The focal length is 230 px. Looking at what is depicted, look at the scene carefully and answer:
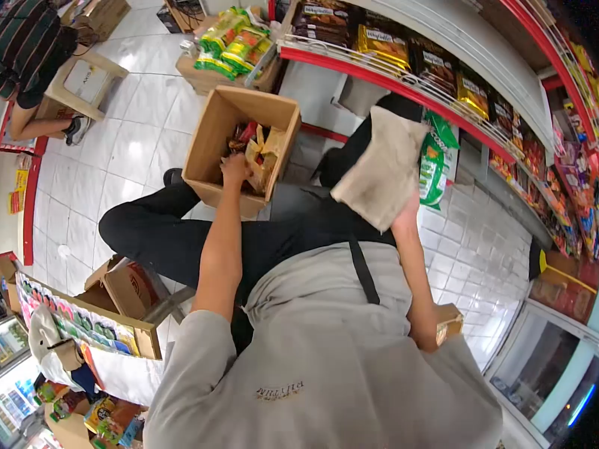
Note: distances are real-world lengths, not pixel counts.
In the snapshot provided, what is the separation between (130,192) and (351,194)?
1.124 metres

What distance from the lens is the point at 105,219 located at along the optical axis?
1.440 feet

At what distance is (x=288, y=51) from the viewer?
0.443 metres

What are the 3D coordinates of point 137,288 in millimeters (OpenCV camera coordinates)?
(-706, 289, 803)

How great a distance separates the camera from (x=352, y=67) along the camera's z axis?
0.466 meters

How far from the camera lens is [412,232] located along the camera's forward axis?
1.486ft

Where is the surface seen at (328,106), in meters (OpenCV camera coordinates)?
(0.124, -0.474, 0.836)

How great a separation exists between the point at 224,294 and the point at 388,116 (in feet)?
1.473

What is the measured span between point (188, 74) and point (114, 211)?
24.35 inches

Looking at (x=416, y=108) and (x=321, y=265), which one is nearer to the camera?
(x=321, y=265)

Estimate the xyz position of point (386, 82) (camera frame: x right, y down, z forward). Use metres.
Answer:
(0.235, -0.364, 0.484)

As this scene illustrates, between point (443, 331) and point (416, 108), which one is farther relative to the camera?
point (443, 331)

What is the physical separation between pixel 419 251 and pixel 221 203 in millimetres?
454

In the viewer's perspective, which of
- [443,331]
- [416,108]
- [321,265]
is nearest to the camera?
[321,265]

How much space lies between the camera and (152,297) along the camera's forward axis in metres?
0.861

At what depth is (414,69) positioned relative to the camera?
0.421 metres

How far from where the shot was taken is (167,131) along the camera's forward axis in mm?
941

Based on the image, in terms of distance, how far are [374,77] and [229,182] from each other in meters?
0.474

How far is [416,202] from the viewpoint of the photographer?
43.9 cm

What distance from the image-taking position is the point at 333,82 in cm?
80.5

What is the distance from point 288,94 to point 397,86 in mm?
494

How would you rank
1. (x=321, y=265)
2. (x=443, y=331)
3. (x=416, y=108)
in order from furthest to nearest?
(x=443, y=331), (x=416, y=108), (x=321, y=265)
